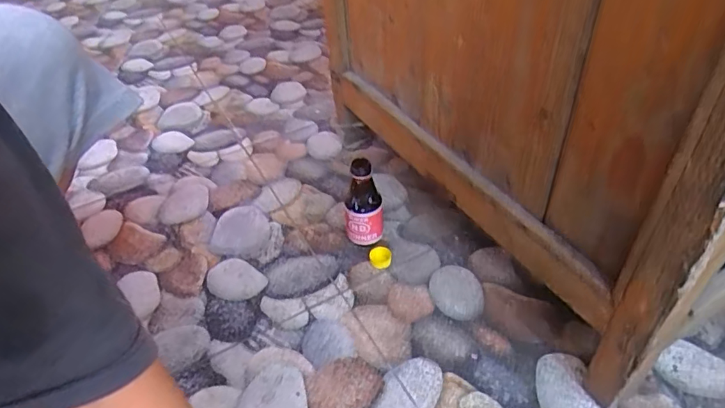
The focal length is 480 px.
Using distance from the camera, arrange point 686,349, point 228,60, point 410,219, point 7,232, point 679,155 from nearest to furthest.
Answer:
point 7,232, point 679,155, point 686,349, point 410,219, point 228,60

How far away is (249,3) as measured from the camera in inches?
69.34

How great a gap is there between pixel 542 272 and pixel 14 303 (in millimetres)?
457

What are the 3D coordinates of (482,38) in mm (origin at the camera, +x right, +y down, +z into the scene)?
(144, -199, 579)

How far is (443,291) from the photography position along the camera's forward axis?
638 mm

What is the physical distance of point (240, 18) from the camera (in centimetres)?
167.6

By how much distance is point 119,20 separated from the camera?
5.783 feet

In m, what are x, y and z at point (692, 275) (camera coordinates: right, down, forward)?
(0.243, 0.053, 0.355)

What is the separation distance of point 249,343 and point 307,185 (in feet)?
1.080

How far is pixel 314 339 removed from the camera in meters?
0.607

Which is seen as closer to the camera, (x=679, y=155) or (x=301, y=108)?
(x=679, y=155)

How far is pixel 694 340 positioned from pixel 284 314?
1.636 ft

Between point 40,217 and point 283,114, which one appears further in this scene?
point 283,114

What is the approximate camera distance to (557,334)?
0.592 m

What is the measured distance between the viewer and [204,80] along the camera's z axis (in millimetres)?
1265

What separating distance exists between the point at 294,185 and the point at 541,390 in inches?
20.38

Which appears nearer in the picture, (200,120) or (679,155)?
(679,155)

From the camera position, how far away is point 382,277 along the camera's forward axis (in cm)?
67.0

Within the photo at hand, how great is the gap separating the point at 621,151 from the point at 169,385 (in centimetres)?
37.5

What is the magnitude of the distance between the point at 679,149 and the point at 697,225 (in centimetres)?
5.5

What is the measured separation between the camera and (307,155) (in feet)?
3.057

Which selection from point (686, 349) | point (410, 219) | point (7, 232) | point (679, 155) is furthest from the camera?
point (410, 219)

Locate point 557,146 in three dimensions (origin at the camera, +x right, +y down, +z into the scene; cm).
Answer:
(19.0, -5.6, 46.9)
